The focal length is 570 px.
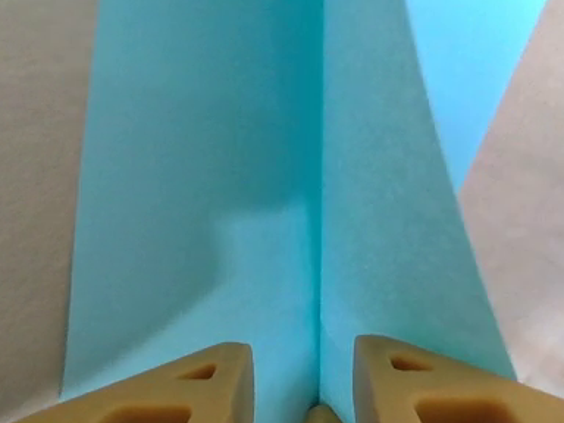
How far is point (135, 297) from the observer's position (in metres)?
0.096

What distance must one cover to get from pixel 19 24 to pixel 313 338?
0.313ft

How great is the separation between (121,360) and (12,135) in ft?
0.153

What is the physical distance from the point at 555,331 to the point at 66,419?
34.4cm

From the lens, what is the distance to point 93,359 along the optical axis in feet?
0.320

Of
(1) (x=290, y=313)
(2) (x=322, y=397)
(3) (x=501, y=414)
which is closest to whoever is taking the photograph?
(3) (x=501, y=414)

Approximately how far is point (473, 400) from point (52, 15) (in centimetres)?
6.9

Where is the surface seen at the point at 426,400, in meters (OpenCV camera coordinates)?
(0.018, 0.023, 0.073)

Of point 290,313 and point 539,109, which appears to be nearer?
point 290,313

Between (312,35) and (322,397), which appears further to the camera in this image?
(322,397)

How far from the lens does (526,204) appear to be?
21.1 cm

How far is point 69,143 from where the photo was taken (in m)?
0.076

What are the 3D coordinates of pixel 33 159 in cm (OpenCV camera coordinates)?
(-3.2, -0.7, 7.4)

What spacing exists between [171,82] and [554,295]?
285 mm

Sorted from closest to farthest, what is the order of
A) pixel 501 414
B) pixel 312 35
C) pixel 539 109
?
pixel 501 414
pixel 312 35
pixel 539 109

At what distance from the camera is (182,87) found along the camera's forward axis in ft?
0.271

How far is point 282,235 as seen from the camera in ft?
0.367

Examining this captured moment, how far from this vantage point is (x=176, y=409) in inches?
2.91

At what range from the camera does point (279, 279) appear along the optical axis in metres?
0.117

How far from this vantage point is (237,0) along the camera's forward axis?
82 millimetres

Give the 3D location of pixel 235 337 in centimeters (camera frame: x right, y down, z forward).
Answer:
(-0.9, 2.5, 11.7)

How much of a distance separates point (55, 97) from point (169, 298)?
0.042 metres
